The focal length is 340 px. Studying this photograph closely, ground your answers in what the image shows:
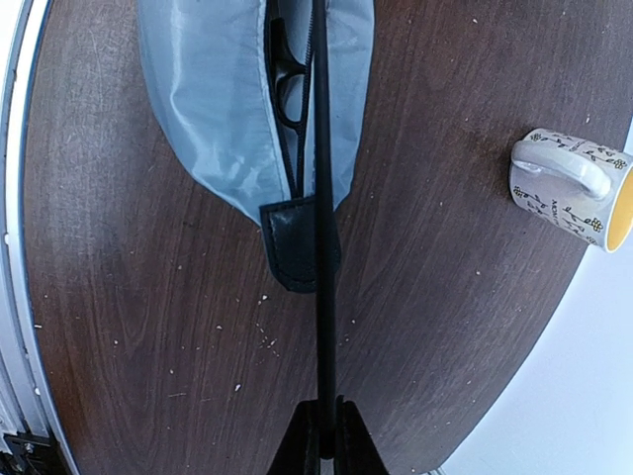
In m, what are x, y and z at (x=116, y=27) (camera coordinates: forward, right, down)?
(0.142, -0.118, -0.120)

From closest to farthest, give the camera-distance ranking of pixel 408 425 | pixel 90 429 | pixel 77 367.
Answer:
pixel 77 367
pixel 90 429
pixel 408 425

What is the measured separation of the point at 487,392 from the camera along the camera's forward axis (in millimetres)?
504

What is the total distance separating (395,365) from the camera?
0.352m

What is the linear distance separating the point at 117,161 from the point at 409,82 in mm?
205

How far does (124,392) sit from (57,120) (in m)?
0.230

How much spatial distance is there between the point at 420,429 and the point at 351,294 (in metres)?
0.351

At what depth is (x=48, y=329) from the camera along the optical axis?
7.71 inches

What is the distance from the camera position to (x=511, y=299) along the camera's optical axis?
0.392m

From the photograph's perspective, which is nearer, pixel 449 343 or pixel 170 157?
pixel 170 157

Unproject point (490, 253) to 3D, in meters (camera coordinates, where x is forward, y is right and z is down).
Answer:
(0.333, 0.183, 0.020)

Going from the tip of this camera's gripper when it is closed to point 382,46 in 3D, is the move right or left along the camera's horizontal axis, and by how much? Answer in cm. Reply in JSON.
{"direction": "right", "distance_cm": 4.0}

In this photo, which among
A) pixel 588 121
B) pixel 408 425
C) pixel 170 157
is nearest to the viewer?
pixel 170 157

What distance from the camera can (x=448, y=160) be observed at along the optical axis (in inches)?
10.30

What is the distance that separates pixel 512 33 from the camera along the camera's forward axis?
0.231 m

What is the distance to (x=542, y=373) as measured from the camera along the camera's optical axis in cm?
50.1

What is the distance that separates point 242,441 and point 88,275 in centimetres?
25.3

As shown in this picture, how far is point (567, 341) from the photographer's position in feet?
1.549

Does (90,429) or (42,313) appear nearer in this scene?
(42,313)

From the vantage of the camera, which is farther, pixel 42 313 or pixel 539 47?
pixel 539 47

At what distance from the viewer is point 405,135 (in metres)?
0.237

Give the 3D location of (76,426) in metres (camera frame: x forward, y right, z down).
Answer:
(0.239, -0.249, 0.194)

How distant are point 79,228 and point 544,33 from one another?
0.434 meters

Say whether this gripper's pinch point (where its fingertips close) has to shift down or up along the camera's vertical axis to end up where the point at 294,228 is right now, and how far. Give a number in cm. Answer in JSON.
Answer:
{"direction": "up", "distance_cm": 5.7}

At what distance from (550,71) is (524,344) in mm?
432

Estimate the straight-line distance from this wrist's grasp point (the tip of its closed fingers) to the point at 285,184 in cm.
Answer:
8.0

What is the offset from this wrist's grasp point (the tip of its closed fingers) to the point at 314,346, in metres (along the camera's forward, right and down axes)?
(0.201, -0.008, 0.046)
